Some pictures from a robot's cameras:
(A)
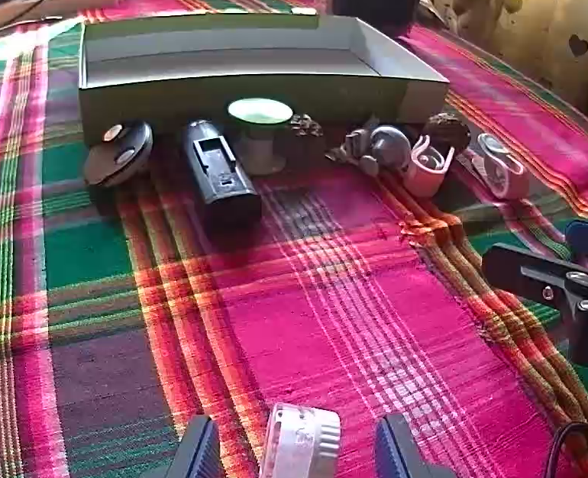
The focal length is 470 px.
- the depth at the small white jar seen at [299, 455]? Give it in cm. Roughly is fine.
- 11 cm
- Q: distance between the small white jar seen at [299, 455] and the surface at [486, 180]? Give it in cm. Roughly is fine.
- 23 cm
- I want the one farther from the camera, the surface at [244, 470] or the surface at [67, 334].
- The surface at [67, 334]
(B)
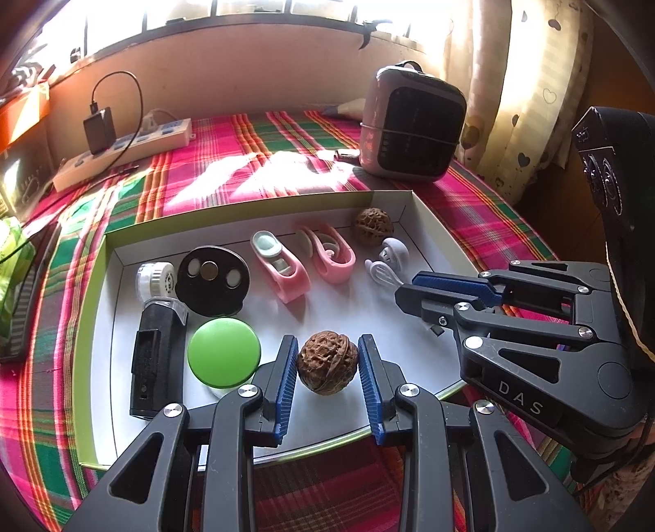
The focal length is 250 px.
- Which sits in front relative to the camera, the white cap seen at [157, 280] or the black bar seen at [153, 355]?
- The black bar
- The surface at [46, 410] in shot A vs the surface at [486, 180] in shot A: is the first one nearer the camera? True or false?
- True
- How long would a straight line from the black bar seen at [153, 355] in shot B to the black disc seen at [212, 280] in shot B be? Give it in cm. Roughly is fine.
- 5 cm
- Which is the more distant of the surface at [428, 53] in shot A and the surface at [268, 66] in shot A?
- The surface at [428, 53] in shot A
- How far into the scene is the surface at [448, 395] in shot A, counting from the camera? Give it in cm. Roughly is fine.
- 16 cm
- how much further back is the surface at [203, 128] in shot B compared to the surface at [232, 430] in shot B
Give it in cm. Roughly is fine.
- 27 cm
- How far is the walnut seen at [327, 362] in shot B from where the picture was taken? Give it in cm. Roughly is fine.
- 11 cm
